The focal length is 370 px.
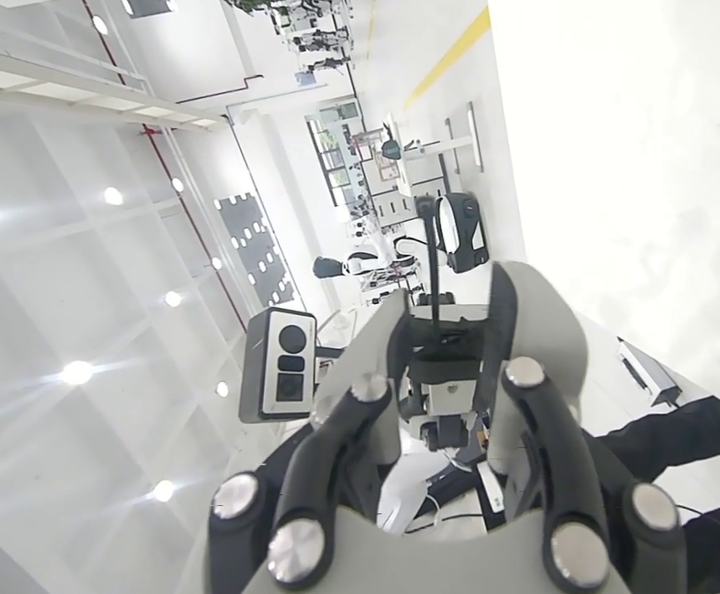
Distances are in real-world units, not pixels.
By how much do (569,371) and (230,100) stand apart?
294.23 inches

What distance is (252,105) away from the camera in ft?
21.088

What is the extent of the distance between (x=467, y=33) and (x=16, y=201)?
15.457ft

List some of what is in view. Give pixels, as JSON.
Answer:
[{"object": "thin black strip", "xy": [433, 251]}]

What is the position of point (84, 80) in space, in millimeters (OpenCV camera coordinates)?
(-3209, -2640, 5294)

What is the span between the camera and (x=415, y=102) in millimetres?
3774

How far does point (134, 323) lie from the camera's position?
5.053 metres

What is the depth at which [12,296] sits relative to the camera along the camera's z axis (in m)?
4.211

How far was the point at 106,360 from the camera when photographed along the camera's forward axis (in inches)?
182.66

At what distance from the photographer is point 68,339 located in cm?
447.4

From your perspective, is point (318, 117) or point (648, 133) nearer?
point (648, 133)

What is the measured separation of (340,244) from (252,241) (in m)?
1.442

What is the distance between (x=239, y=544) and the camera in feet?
0.232

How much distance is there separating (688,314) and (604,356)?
1.638 meters

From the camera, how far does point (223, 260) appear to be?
656.0cm

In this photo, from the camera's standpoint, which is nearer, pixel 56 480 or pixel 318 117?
pixel 56 480

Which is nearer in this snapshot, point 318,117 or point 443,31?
point 443,31

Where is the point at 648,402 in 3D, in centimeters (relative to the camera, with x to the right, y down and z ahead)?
(112.5, 41.7, 123.7)
